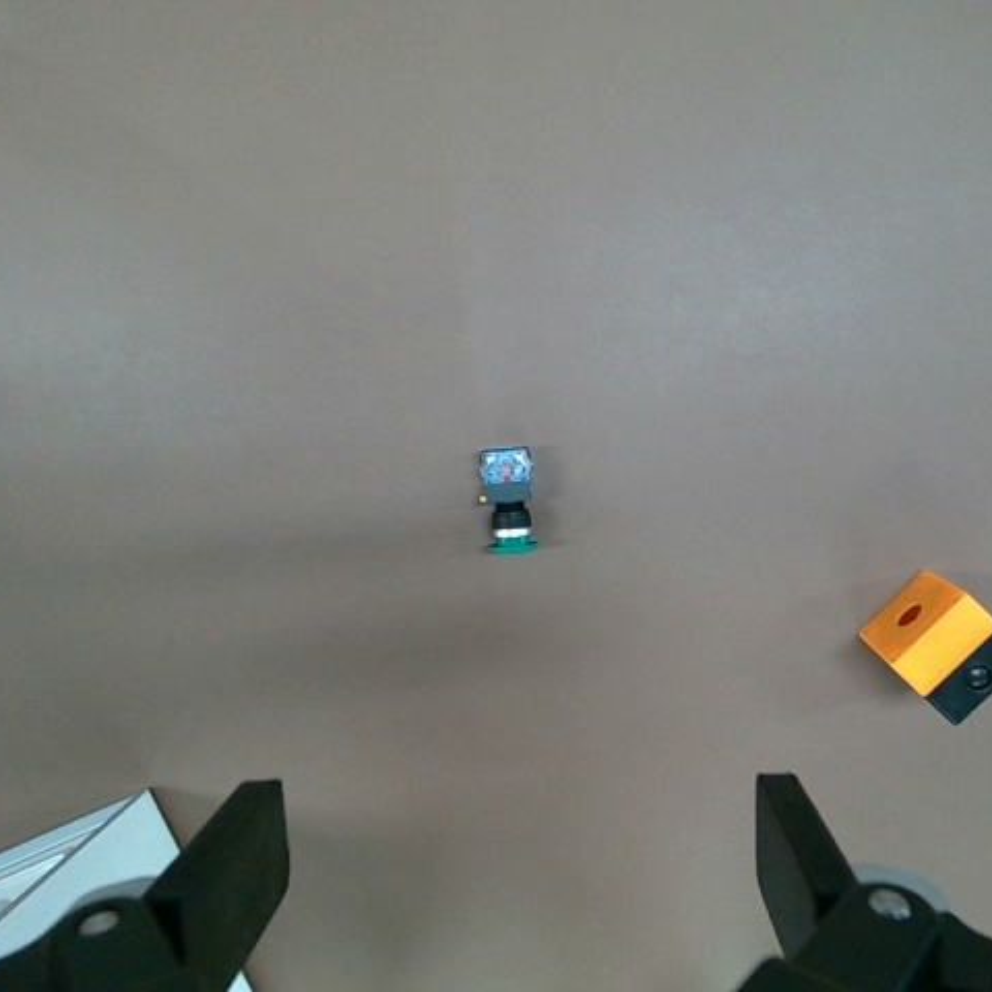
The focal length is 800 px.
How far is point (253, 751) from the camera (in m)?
0.658
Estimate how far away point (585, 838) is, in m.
0.659
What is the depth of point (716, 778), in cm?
64.7
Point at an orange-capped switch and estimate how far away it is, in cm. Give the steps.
Position in the image: (935, 635)
Edge pixels: (897, 597), (990, 691)
Apparent size = sqrt((990 - 897)^2 + (691 - 597)^2) = 132 px
Real size ≈ 9.0 cm
Distance = focal length * real size / apparent size = 800 * 9.0 / 132 = 54.5 cm
